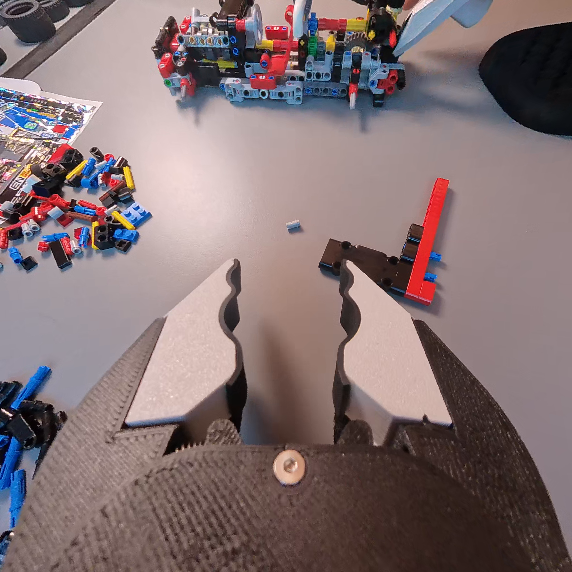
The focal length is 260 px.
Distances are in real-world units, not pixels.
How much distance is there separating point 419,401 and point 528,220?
198 mm

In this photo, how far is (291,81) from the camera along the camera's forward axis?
0.234 m

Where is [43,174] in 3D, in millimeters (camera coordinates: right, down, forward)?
(-196, -90, 219)

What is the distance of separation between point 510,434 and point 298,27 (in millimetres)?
279

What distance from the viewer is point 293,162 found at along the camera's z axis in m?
0.219

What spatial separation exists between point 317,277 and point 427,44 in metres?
0.293

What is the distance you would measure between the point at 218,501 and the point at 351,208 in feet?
0.620

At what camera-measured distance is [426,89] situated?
0.246 metres

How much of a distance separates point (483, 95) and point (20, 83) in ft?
1.482

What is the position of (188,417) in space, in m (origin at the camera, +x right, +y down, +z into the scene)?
(-0.023, 0.031, 0.063)

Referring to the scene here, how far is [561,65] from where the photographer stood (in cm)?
21.7

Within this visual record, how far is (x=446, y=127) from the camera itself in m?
0.224

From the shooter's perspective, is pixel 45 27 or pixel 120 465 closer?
pixel 120 465

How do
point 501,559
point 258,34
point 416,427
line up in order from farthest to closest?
point 258,34 → point 416,427 → point 501,559

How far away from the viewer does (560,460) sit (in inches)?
5.02

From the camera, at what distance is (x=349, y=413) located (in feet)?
0.239

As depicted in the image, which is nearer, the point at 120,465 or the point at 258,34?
the point at 120,465

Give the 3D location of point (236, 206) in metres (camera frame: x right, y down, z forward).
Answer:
(-0.037, -0.061, 0.204)

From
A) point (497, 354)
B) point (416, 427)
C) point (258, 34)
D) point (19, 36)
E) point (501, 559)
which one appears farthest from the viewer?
point (19, 36)

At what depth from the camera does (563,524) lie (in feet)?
0.387

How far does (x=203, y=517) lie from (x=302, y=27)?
0.293 meters

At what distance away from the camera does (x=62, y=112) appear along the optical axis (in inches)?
10.22

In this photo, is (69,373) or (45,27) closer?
(69,373)
